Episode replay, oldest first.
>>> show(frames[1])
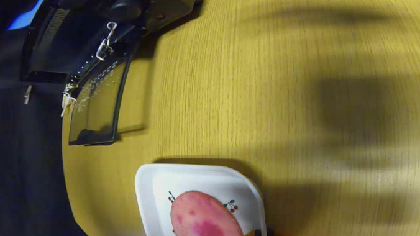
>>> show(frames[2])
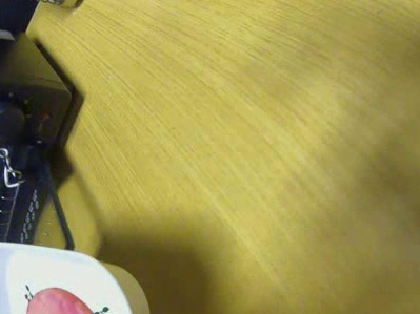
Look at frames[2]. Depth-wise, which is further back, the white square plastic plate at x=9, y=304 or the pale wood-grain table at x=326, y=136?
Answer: white square plastic plate
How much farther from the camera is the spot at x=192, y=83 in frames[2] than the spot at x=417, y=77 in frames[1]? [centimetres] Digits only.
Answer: 16.9
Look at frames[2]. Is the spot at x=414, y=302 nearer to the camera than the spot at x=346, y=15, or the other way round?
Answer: spot at x=414, y=302
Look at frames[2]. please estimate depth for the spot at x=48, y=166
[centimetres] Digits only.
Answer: 32.5
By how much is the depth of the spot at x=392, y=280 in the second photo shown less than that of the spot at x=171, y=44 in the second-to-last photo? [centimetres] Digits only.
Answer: 6.3
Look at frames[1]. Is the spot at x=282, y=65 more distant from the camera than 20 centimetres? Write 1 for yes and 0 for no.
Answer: 0
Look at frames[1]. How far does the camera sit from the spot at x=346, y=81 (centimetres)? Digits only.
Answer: 10.5
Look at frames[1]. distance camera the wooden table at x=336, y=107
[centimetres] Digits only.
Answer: 10.8
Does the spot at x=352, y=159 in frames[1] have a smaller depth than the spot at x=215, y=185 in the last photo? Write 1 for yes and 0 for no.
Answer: 1
